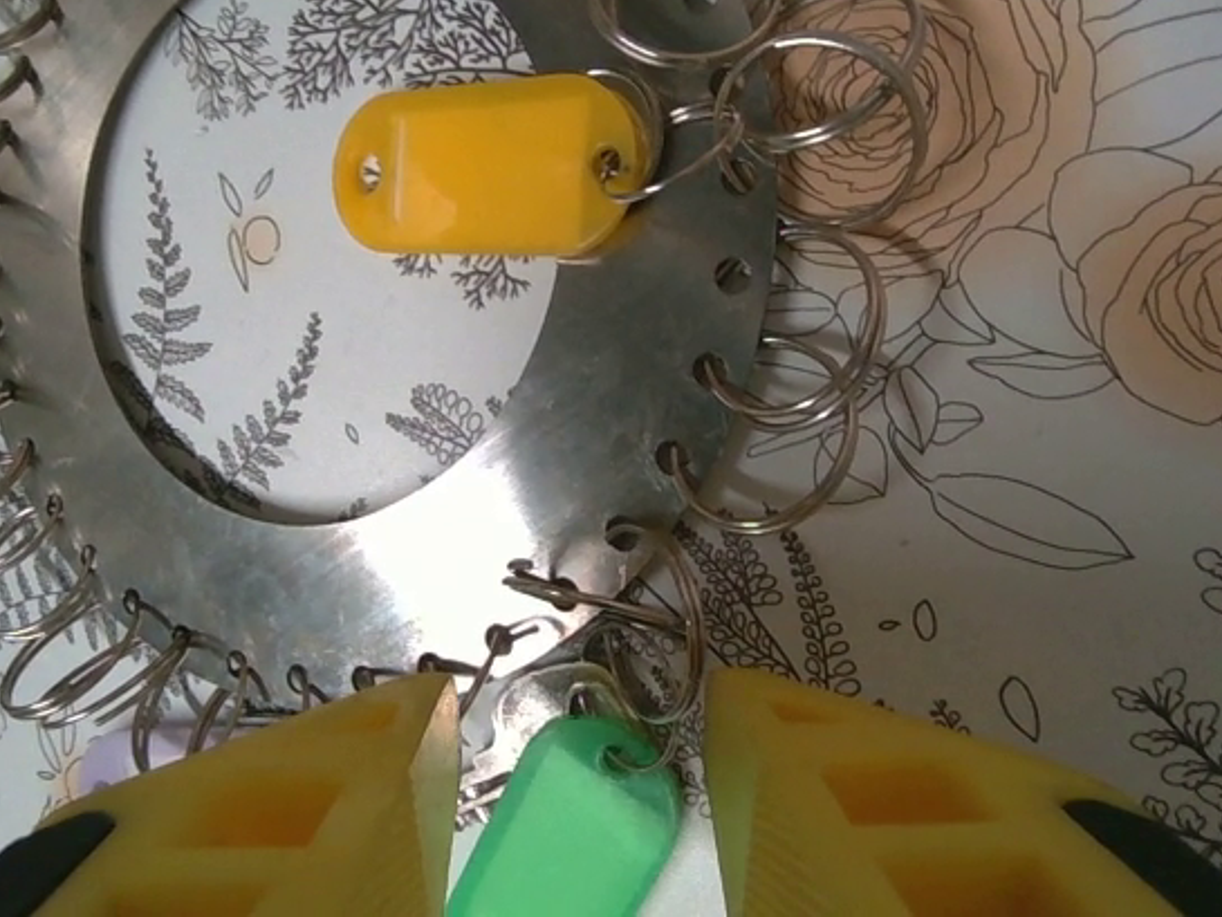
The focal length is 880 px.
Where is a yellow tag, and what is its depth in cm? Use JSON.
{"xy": [487, 167], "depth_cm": 11.0}
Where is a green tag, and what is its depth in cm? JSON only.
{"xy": [566, 828], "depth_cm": 11.1}
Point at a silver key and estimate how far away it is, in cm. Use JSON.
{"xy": [514, 723], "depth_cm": 11.9}
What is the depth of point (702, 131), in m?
0.107
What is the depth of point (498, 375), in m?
0.120
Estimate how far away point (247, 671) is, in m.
0.136
